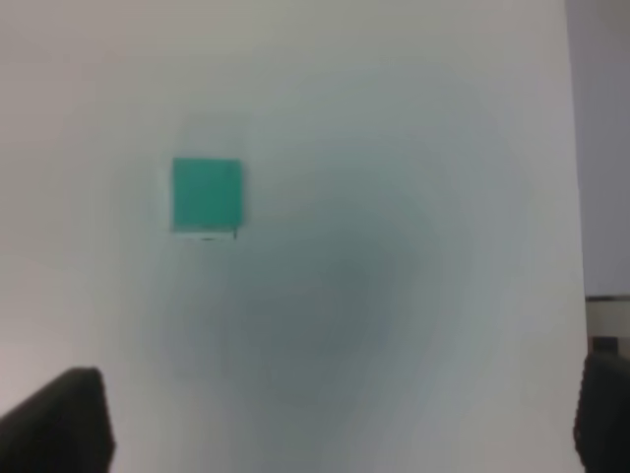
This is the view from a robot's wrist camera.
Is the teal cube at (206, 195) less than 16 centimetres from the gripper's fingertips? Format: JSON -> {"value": false}
